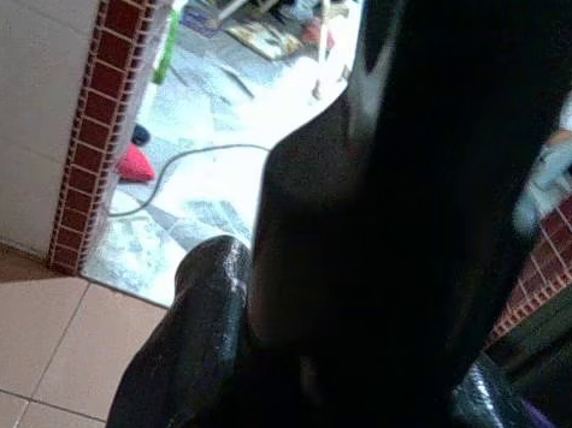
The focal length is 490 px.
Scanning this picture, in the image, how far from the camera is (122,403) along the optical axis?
0.207ft

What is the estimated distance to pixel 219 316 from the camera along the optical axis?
6.7 cm

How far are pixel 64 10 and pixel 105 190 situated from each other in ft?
1.047

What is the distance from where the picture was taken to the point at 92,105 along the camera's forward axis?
776 millimetres

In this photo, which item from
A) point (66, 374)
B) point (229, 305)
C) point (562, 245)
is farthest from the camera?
point (562, 245)

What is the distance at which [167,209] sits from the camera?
4.167 feet

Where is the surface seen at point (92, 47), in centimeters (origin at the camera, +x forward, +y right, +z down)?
(72.5, -28.8, -24.7)

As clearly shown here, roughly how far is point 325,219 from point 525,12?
26 millimetres

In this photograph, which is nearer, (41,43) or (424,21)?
(424,21)

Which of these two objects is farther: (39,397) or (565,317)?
(565,317)

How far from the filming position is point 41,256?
0.987 m

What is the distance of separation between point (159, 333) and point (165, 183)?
4.317 ft

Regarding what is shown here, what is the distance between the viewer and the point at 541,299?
3.359 feet

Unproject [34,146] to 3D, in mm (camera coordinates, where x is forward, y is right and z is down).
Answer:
(837, -437, -118)

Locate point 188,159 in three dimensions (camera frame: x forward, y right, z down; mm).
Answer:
(1474, -295, -164)

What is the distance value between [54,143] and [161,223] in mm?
431

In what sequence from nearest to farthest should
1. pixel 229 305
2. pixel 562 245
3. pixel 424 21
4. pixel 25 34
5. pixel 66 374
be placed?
pixel 424 21, pixel 229 305, pixel 25 34, pixel 66 374, pixel 562 245

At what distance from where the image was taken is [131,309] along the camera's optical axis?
39.41 inches

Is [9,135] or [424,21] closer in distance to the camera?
[424,21]

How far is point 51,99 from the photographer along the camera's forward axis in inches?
30.82

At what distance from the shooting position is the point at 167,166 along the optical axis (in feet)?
4.602

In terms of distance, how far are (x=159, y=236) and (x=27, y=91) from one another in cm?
49.0

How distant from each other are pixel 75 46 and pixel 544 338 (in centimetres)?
107.7
